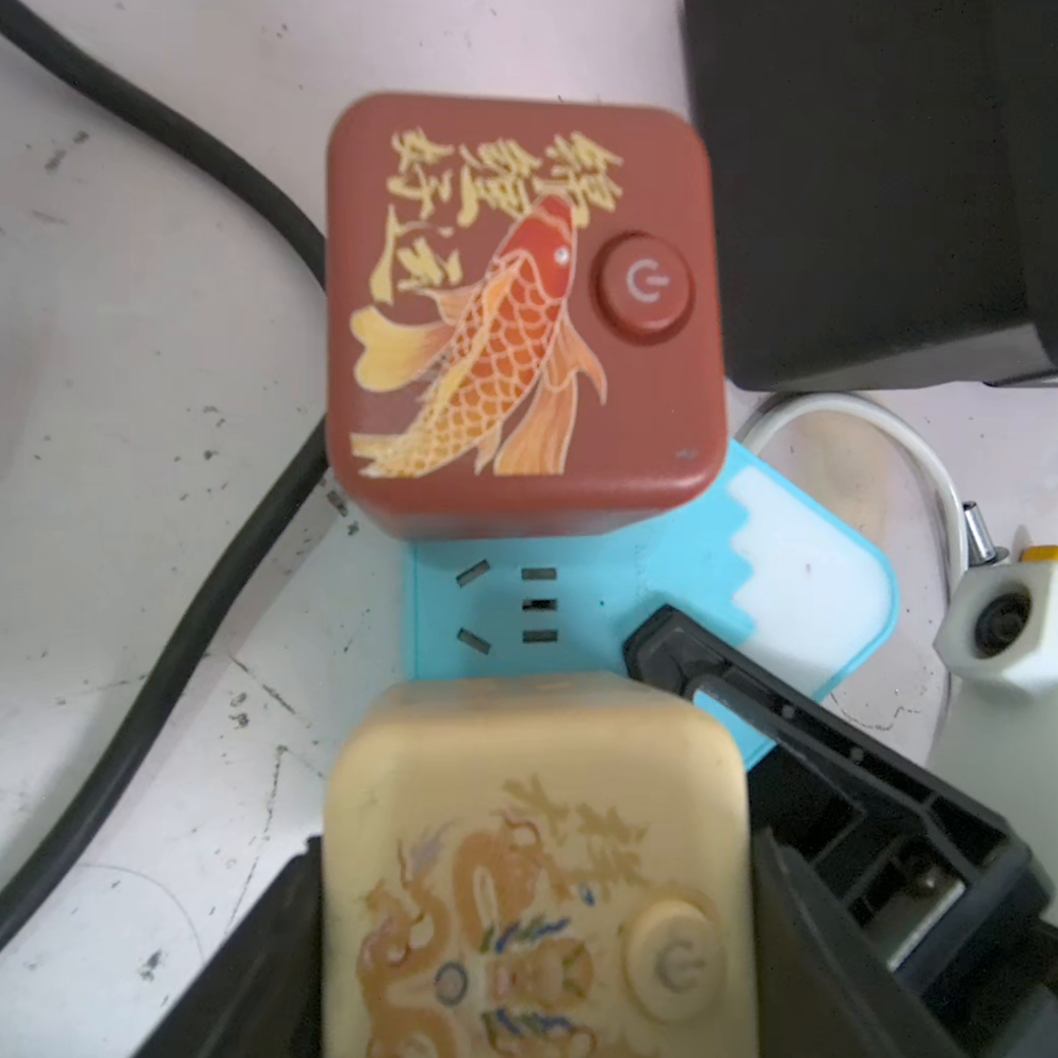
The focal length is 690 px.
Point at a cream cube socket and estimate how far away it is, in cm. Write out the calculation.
Location: (527, 842)
Opposite edges: (325, 903), (752, 903)
Span in the image = 752 - 325 = 427 px
True span ≈ 5.4 cm
Depth = focal length * true span / span in the image = 690 * 5.4 / 427 = 8.7 cm
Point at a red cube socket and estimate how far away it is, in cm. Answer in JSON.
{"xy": [516, 312], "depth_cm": 9.6}
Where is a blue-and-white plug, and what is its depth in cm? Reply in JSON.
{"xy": [632, 570], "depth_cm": 15.4}
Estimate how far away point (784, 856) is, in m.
0.09
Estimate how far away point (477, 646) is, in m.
0.15
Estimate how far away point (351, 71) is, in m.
0.18
